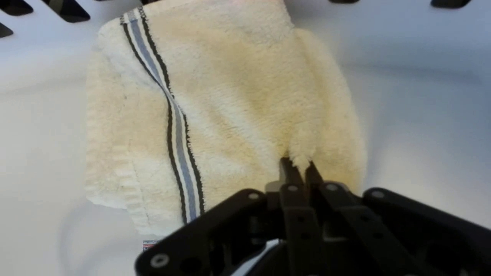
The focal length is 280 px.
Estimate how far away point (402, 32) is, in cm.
19.2
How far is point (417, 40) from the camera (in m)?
0.192
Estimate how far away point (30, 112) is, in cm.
22.9
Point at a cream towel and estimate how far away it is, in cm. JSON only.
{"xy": [237, 95], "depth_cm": 17.1}
